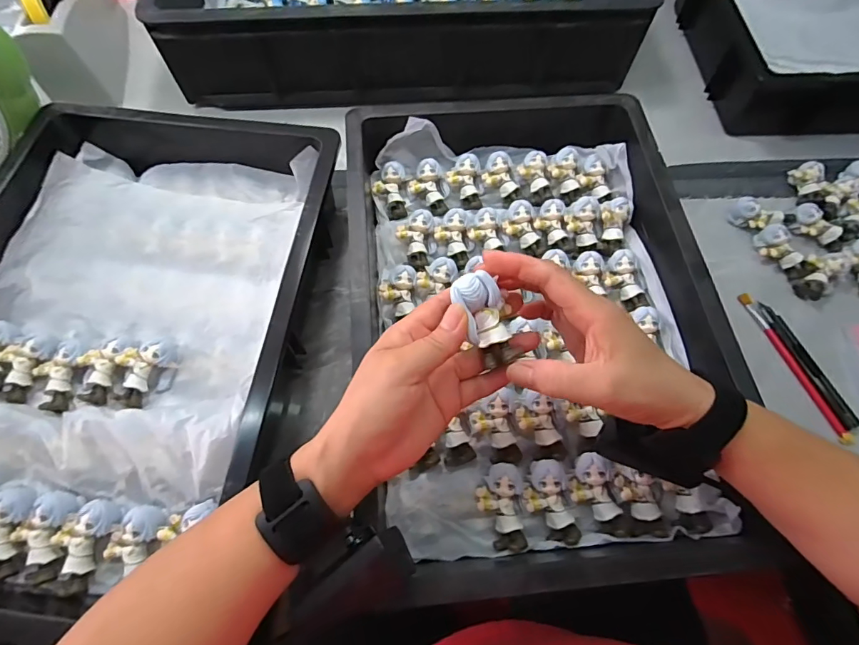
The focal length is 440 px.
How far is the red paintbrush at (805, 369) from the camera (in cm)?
45.3
